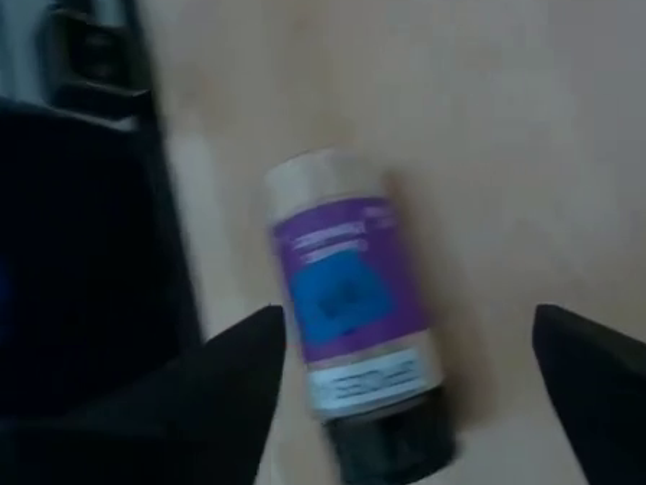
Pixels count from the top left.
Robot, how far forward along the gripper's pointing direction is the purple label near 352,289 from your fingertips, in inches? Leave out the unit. 1.6
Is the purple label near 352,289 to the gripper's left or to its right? left
